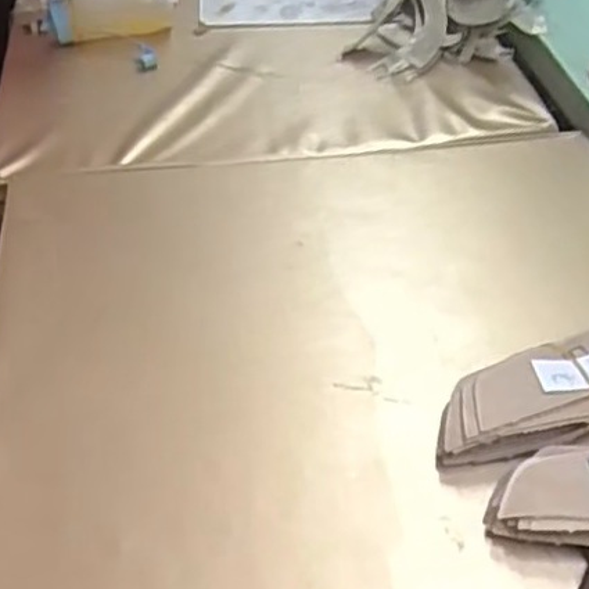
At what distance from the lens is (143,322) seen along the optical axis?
2.115 ft

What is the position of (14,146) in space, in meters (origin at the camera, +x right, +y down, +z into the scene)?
(-0.250, -0.132, 0.797)

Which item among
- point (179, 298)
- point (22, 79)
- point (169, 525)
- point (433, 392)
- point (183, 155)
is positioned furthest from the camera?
point (22, 79)

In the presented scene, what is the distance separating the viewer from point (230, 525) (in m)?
0.509

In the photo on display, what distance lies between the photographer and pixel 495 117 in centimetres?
82.7

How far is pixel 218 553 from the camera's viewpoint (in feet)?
1.624

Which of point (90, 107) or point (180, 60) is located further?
point (180, 60)

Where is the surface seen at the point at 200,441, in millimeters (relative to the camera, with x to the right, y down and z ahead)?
(-60, 93, 554)

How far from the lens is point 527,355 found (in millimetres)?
572

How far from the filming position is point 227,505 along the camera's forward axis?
0.519 meters

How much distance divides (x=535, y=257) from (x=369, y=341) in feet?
0.518

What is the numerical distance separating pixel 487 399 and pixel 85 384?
0.266 meters

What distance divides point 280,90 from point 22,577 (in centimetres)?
54.5

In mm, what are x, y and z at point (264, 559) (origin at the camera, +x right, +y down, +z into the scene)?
(-17, 151, 494)

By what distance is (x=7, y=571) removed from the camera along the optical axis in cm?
48.2

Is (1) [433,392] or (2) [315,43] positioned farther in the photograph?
(2) [315,43]

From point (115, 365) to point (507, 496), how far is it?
0.912 feet

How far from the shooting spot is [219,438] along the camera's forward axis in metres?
0.557

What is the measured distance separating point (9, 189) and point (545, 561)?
52.4 centimetres

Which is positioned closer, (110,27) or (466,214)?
(466,214)

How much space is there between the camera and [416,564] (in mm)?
491

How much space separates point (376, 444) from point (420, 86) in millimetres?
445

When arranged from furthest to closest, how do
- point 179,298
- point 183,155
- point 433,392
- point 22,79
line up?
1. point 22,79
2. point 183,155
3. point 179,298
4. point 433,392
